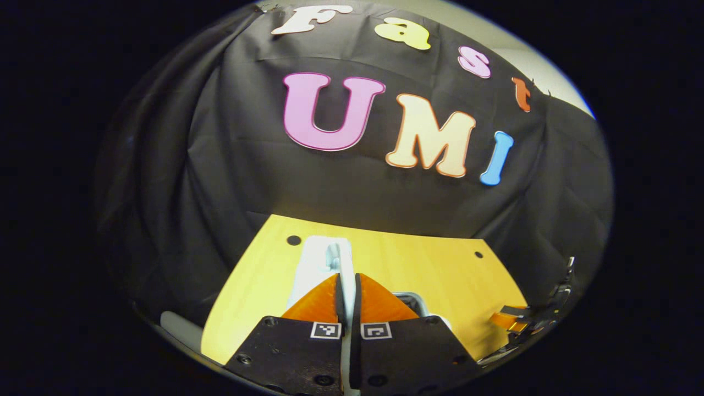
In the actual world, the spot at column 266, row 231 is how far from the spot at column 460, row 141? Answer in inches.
roughly 32.4 inches
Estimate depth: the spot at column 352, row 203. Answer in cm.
roughly 67.5 centimeters
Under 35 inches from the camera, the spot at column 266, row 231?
yep
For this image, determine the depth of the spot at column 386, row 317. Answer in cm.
roughly 7.3 centimeters
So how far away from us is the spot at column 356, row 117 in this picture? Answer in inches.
roughly 19.5 inches
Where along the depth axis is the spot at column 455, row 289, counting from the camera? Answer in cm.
roughly 46.4 centimeters
